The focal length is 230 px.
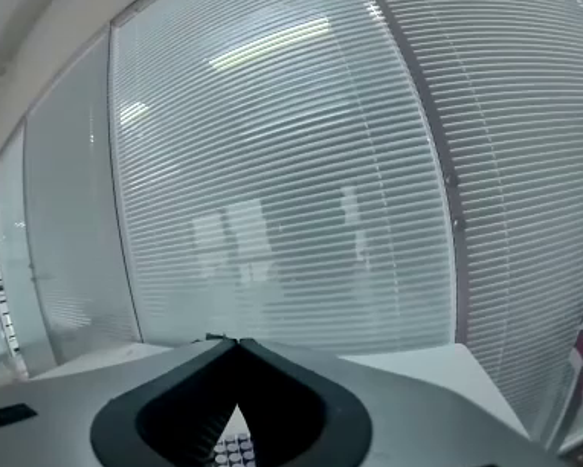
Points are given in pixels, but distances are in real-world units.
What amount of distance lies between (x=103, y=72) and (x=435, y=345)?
160.6cm

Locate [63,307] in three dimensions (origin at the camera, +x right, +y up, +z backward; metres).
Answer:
(-1.243, -0.447, -0.881)

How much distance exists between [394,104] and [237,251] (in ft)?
1.89

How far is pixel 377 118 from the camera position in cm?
54.0

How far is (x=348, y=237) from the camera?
1.920ft

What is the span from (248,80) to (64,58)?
1.34 metres

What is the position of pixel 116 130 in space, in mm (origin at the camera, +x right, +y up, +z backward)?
(-680, 410, -695)

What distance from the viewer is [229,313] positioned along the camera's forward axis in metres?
0.67

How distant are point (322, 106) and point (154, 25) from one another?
804 millimetres

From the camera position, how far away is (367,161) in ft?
1.83

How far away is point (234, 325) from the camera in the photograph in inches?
26.46

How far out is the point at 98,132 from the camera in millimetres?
716

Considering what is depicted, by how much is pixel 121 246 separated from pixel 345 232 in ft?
2.63

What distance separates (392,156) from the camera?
0.55 metres

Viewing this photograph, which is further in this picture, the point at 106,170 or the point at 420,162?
the point at 106,170

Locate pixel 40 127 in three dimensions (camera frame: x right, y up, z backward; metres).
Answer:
(-1.516, 0.649, -0.817)

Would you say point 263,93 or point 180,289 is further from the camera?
point 180,289

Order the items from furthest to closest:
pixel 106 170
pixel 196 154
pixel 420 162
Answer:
pixel 106 170 > pixel 196 154 > pixel 420 162

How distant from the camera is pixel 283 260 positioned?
0.62 metres

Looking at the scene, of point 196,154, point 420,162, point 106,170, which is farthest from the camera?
point 106,170

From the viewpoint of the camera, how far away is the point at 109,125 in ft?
2.30

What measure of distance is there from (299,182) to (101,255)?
0.86 m
